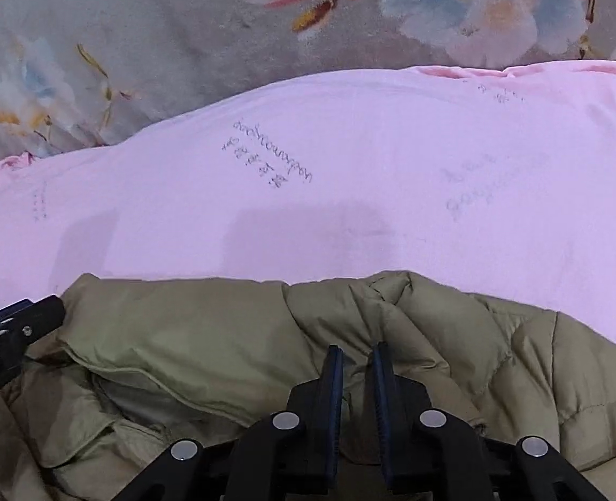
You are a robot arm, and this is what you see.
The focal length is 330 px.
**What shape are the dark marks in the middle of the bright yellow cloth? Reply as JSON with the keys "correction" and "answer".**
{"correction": "The cloth is pink, not bright yellow.", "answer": "The marks look like slanted lines of small writing."}

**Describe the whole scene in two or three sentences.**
A puffy olive-green quilted garment lies across the lower part of the view, on a pink cloth with faint dark writing on it. Behind the pink cloth is a grey fabric with a floral pattern. Black gripper parts with silver round fasteners reach in from the bottom, and another black piece shows at the left edge.

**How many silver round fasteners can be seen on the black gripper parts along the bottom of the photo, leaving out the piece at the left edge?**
Four

**Which is farther away in this picture, the sheet seen at x=409, y=173 or the spot at x=172, y=203? Reply in plain English.**
Given the sheet seen at x=409, y=173 and the spot at x=172, y=203, the farther one from the lens is the spot at x=172, y=203.

**Under 100 millimeters from the camera, the spot at x=187, y=222? (Y/N)**
N

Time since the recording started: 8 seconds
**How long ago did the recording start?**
8 seconds

